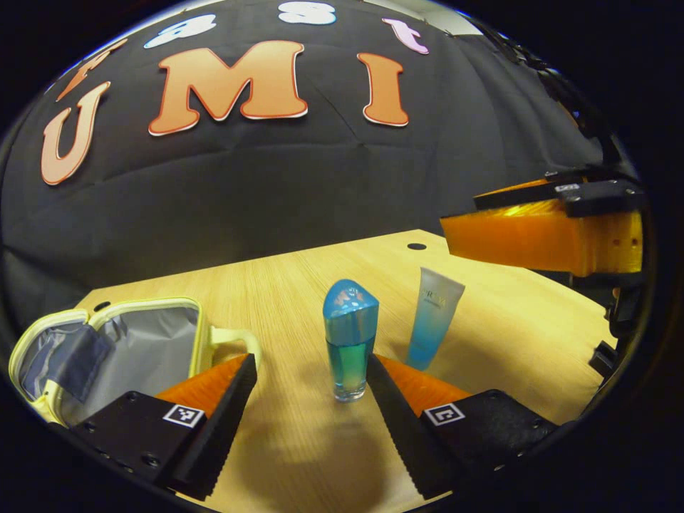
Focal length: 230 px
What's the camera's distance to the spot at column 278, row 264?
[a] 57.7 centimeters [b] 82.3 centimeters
a
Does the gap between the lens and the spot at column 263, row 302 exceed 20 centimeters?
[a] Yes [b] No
a
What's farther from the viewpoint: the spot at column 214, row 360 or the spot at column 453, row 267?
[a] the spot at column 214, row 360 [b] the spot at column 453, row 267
b
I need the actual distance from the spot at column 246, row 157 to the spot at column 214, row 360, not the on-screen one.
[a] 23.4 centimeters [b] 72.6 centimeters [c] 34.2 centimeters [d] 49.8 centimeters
d
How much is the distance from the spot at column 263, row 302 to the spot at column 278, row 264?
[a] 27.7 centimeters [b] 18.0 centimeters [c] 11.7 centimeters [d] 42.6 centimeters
b
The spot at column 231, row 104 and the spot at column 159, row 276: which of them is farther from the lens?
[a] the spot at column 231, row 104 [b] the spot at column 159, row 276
b
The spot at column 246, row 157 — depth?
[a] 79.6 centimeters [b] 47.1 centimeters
b
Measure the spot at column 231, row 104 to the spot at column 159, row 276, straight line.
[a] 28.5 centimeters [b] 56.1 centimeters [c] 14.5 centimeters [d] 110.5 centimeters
b
